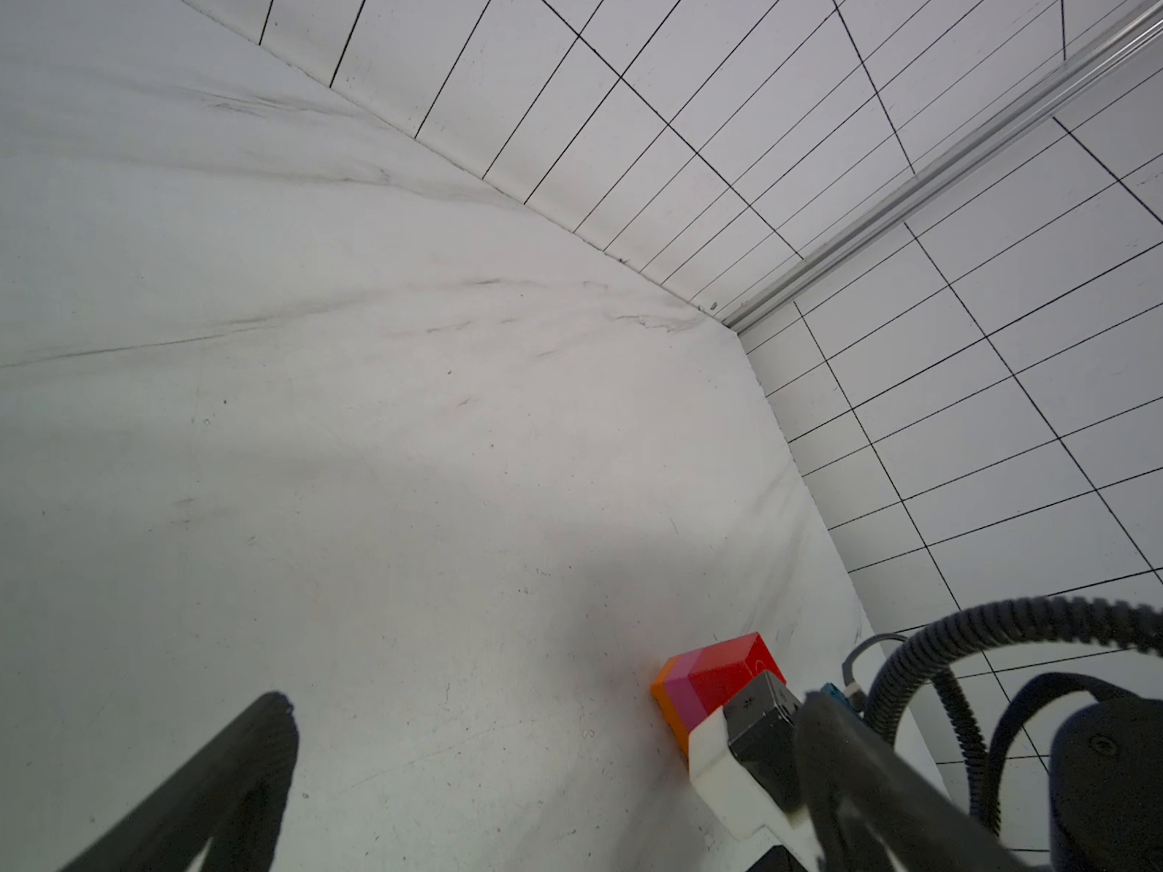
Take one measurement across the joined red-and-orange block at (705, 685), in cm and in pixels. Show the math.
Physical span: about 7.5 cm
Edge pixels: (664, 717), (764, 641)
Span in pixels = sqrt((764 - 664)^2 + (717 - 641)^2) = 126 px
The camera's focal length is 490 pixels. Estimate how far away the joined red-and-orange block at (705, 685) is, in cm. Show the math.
Depth = focal length * physical span / span in pixels = 490 * 7.5 / 126 = 29.2 cm
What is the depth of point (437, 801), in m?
0.203
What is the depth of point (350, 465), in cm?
24.3
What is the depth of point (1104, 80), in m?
0.567
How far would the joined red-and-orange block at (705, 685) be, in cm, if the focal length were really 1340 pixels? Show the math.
Depth = focal length * physical span / span in pixels = 1340 * 7.5 / 126 = 79.8 cm
